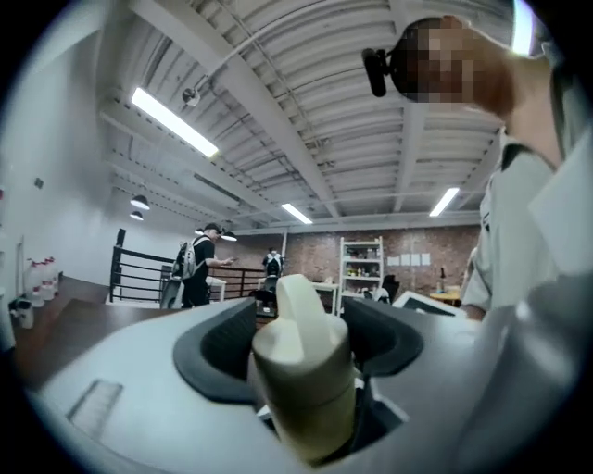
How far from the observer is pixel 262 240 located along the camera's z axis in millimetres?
5064

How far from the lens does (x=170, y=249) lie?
381.0 centimetres

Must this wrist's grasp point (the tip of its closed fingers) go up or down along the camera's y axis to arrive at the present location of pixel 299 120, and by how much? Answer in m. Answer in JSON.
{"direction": "up", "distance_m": 1.496}

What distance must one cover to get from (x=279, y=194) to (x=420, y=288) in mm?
4355

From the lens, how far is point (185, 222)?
437.2 cm

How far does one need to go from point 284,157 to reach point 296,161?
20.95 inches

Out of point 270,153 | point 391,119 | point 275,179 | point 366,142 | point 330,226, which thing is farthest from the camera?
point 330,226

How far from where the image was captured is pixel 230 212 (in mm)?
4524

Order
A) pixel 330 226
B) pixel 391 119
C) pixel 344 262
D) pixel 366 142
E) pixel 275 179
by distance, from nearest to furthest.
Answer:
pixel 391 119 → pixel 366 142 → pixel 275 179 → pixel 344 262 → pixel 330 226

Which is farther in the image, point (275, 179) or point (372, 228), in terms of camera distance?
point (372, 228)

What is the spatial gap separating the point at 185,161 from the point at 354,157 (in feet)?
9.400

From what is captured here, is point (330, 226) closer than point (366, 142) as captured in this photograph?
No

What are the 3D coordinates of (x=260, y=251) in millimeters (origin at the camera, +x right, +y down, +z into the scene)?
(-1329, 649, 4967)

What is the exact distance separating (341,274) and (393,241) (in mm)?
1714

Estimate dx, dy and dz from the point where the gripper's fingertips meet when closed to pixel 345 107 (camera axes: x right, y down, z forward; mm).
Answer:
(548, -1521, 1140)

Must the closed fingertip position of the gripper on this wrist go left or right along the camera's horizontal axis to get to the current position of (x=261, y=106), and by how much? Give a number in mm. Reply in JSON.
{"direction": "left", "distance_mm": 361}

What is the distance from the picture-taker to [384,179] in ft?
7.801

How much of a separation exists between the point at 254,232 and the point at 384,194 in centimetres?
440.2

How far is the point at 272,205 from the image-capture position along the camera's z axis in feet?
13.144

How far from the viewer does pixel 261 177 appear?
2.782 m

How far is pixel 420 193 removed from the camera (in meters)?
1.988

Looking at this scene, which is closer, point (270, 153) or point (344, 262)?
point (270, 153)

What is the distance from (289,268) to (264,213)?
6.607 ft

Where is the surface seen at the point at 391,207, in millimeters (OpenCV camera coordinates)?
(2486, -682, 3253)

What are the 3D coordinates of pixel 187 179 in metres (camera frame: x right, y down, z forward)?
(-2.302, -1.147, 2.382)

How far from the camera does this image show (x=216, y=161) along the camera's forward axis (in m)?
2.294

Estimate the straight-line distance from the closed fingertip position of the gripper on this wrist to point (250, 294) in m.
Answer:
2.033
